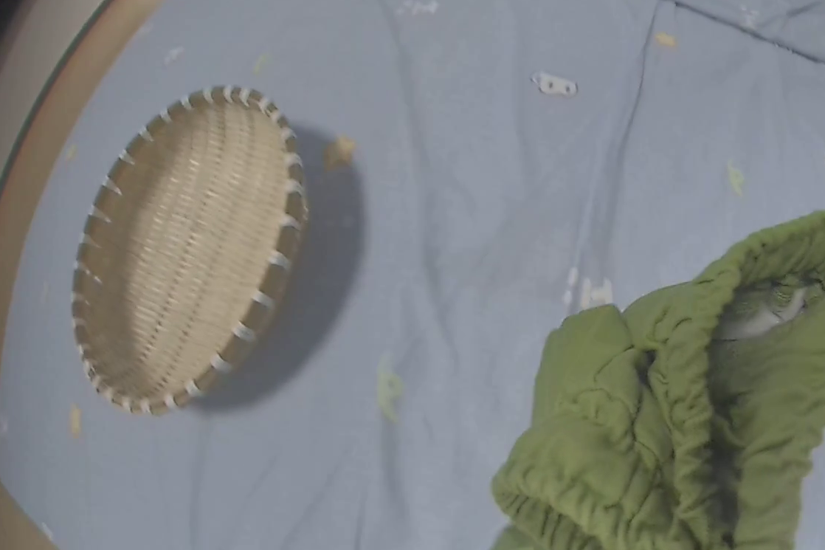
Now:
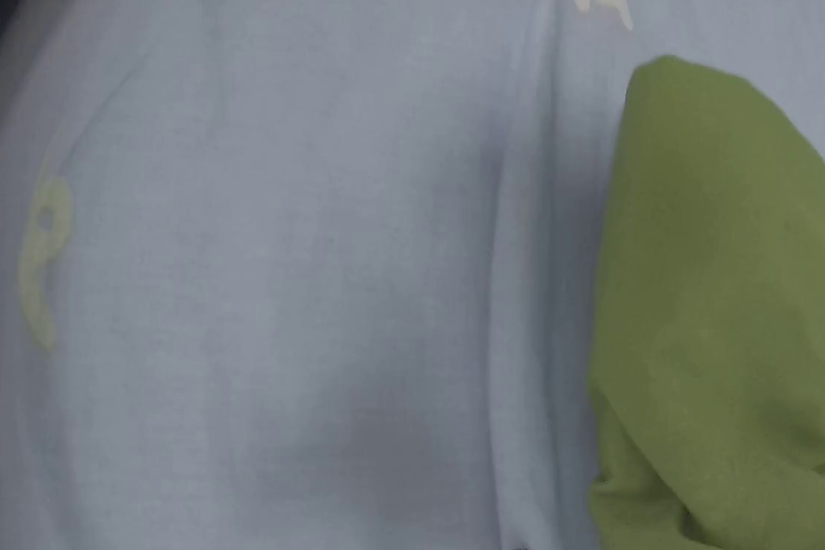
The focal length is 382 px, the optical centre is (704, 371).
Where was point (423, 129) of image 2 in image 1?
[524, 373]
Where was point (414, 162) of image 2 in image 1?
[522, 385]
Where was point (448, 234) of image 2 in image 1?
[532, 409]
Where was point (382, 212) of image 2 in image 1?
[512, 402]
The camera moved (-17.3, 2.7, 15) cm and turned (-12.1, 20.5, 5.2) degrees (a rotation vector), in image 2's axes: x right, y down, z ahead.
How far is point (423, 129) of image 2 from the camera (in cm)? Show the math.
In image 1: (524, 373)
Lens distortion: too large to triangulate
Depth ≈ 7.7 cm
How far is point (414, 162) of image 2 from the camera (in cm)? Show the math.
In image 1: (522, 385)
Lens distortion: too large to triangulate
Depth ≈ 7.6 cm
